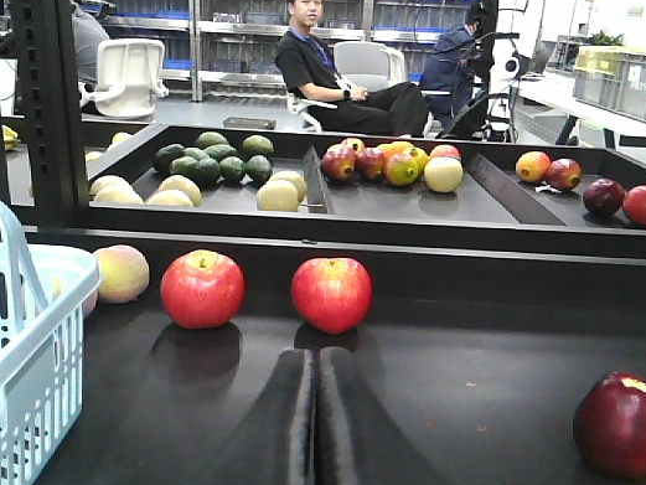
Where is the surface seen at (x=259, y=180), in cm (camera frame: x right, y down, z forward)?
(-14.1, -13.7, 135.4)

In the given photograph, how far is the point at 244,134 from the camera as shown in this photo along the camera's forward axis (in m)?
1.603

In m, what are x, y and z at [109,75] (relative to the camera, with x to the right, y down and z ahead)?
(-1.160, -0.911, 3.335)

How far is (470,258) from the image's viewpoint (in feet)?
2.735

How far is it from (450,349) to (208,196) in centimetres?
68.4

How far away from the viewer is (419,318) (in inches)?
31.61

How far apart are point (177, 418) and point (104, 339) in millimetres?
180

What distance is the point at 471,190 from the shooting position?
1425 millimetres

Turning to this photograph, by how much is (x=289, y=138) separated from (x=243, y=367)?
1038mm

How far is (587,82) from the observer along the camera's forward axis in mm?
2526

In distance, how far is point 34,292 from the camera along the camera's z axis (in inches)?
16.86

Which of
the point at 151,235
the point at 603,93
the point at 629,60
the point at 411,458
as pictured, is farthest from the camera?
the point at 603,93

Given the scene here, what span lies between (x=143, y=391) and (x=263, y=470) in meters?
0.579

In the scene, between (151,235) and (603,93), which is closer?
(151,235)

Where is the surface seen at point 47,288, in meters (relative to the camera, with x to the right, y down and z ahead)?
(-0.247, 0.041, 0.550)

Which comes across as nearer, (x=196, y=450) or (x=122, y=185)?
(x=196, y=450)

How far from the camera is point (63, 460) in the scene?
51.4 centimetres

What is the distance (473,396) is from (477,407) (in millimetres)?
20

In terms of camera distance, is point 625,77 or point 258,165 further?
point 625,77

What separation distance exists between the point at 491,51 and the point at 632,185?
101.9 centimetres

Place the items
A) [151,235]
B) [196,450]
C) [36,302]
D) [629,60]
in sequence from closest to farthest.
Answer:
[36,302] < [196,450] < [151,235] < [629,60]

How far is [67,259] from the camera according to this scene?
54.0cm

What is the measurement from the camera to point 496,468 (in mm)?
535
